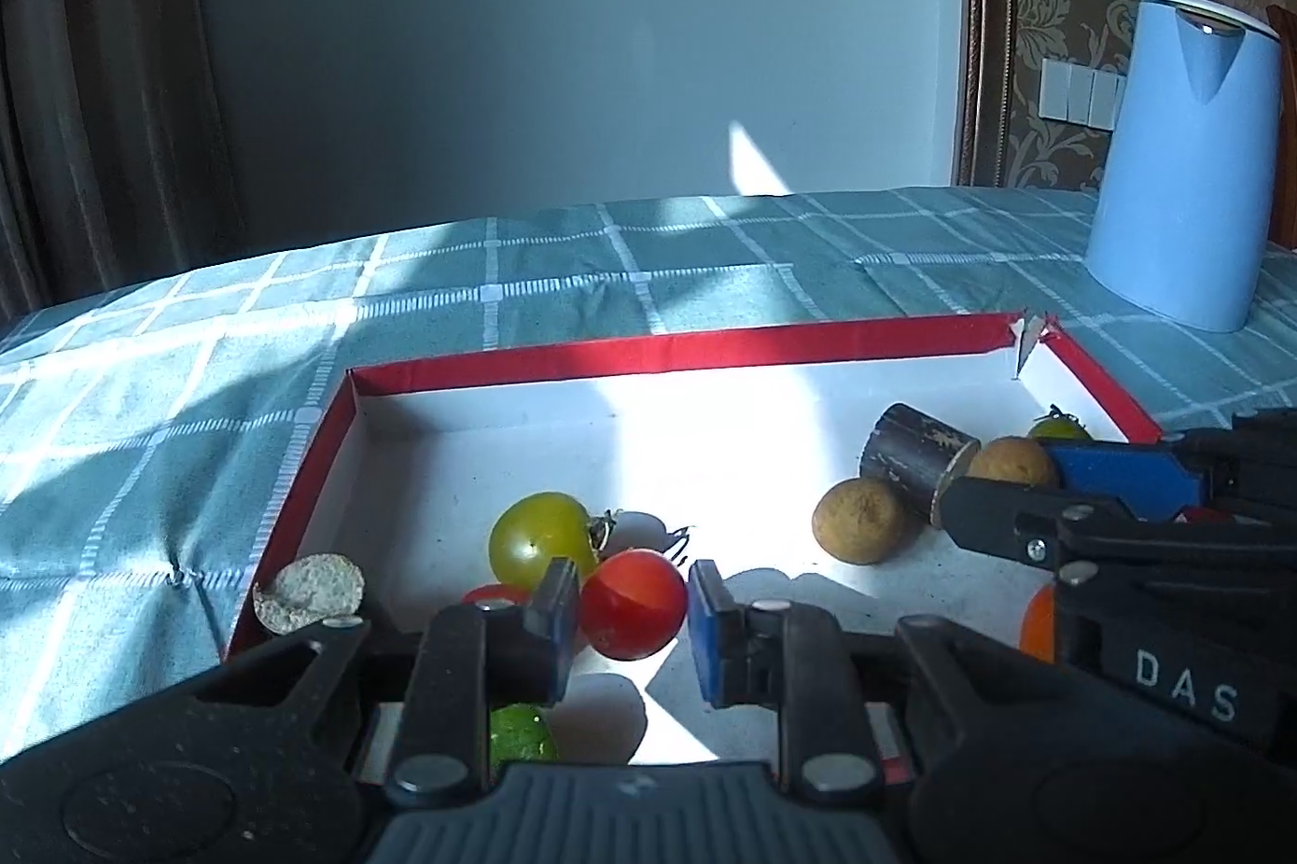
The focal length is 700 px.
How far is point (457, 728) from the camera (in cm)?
6.8
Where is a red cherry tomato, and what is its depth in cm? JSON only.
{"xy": [632, 611], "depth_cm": 13.7}
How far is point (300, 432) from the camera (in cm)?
29.5
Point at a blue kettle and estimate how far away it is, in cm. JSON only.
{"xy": [1192, 160], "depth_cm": 33.4}
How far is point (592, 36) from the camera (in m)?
0.926
